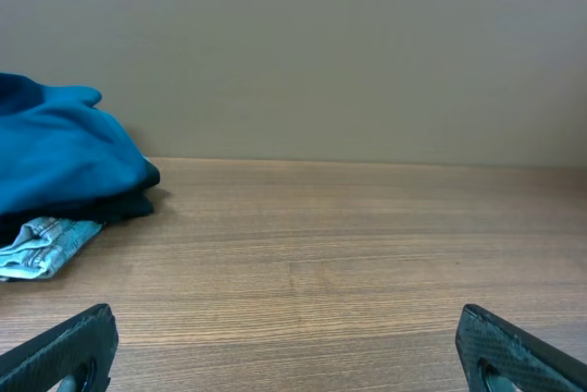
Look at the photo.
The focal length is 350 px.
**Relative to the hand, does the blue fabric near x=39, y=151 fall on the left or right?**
left

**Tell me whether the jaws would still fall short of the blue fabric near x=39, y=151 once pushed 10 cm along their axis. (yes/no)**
Yes.

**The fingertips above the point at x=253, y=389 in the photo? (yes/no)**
Yes.

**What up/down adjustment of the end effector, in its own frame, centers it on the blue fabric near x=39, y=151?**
3.9 cm down.

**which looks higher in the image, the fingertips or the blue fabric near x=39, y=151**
The blue fabric near x=39, y=151.

